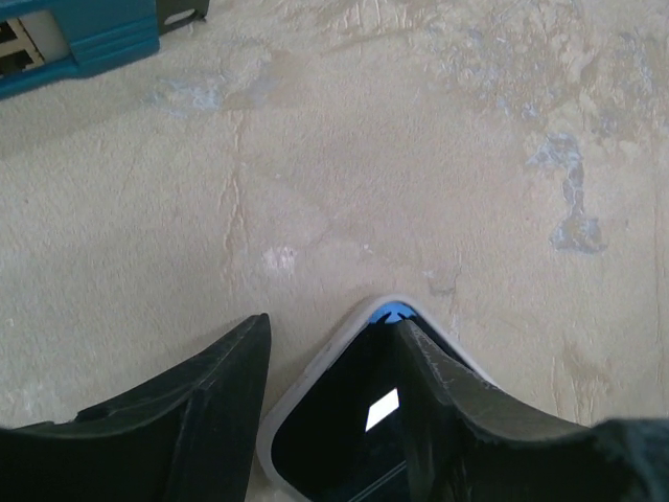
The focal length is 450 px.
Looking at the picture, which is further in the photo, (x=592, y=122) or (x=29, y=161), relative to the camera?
(x=592, y=122)

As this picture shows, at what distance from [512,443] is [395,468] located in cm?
12.4

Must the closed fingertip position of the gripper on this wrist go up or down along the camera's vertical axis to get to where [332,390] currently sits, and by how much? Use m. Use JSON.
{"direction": "down", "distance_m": 0.021}

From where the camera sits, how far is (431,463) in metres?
0.083

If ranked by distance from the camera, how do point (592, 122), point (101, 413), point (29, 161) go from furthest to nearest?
point (592, 122) → point (29, 161) → point (101, 413)

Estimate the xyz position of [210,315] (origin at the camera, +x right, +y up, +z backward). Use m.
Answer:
(-0.040, -0.021, -0.149)

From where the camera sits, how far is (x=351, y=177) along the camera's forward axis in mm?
169

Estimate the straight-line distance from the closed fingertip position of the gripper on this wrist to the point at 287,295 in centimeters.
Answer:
2.0

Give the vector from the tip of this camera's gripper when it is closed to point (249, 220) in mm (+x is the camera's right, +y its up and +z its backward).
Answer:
(-28, 36, -7)

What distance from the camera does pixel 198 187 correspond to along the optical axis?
5.95 inches

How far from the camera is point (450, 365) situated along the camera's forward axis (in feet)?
0.329

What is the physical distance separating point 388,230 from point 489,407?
0.101 meters

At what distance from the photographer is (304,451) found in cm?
14.5

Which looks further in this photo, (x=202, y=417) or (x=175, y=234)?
(x=175, y=234)

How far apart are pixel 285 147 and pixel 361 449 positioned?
10.8 cm

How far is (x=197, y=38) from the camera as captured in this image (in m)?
0.155

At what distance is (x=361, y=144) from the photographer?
0.171 m

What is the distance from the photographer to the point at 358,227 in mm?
168

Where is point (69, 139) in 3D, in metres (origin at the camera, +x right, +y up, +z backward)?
(-0.081, 0.034, -0.141)

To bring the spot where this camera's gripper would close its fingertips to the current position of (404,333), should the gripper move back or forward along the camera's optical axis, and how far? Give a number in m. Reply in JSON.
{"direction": "back", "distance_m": 0.021}

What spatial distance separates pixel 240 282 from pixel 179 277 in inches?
0.77

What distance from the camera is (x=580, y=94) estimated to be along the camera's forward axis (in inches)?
8.23

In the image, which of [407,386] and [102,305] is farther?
[102,305]

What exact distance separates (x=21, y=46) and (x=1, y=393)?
9.5cm

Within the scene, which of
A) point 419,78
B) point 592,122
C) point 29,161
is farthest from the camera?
point 592,122

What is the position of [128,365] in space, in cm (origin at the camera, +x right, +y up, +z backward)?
(-6.3, -3.5, -14.0)

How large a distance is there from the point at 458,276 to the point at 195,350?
10.3cm
